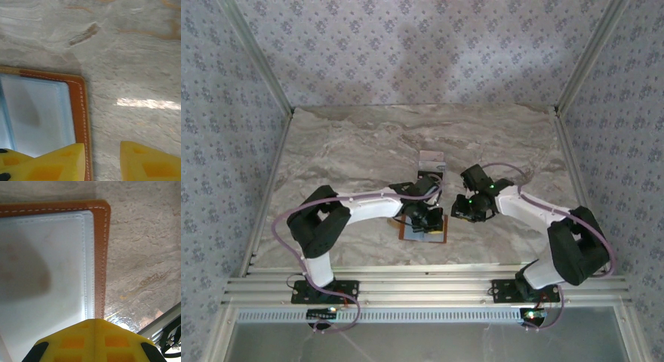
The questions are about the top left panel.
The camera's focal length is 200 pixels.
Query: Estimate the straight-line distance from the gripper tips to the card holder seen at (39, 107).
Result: 7 cm
